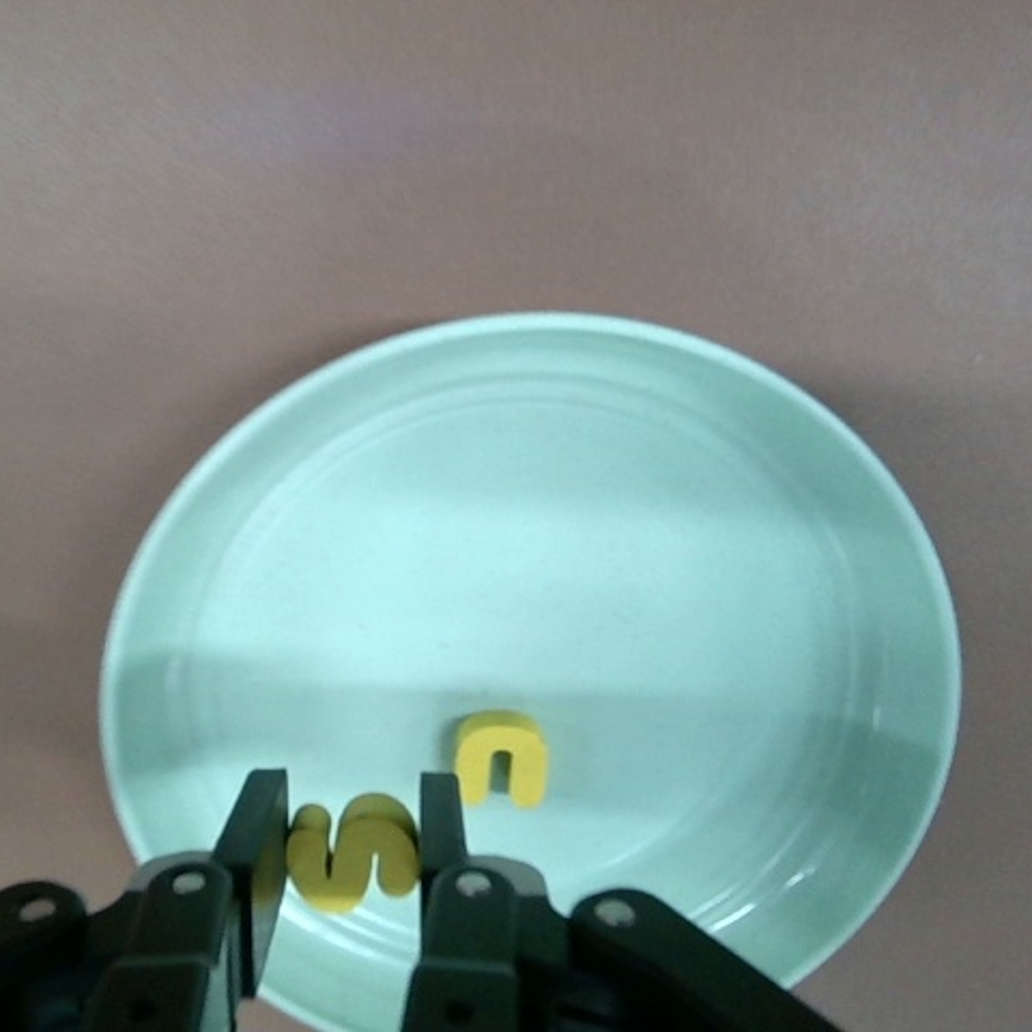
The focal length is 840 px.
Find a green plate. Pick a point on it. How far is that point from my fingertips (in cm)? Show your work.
Where the fingertips would meet: at (356, 822), depth ≈ 16.4 cm
Green plate: at (590, 525), depth ≈ 20.0 cm
Ahead = object depth - fingertip depth = 20.0 - 16.4 = 3.6 cm
Right of the fingertips ≈ 5.4 cm
Down from the fingertips ≈ -5.8 cm
Straight-line distance = sqrt(ahead^2 + right^2 + down^2) = sqrt(3.6^2 + 5.4^2 + (-5.8)^2) = 8.7 cm
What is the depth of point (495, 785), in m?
0.221
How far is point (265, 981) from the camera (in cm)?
21.6
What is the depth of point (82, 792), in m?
0.229
